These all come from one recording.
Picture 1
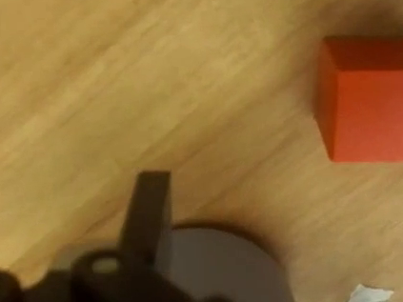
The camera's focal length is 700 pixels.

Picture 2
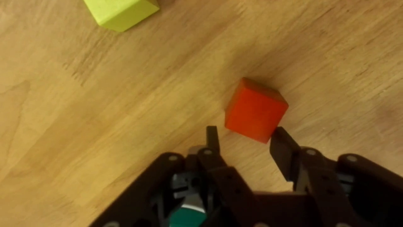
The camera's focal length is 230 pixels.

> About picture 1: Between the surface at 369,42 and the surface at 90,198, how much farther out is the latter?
That's about 3.5 cm.
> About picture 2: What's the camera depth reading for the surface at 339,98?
Looks like 17.3 cm.
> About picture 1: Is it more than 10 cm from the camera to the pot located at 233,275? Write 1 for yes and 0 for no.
1
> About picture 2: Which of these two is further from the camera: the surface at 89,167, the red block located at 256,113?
The surface at 89,167, it's more distant.
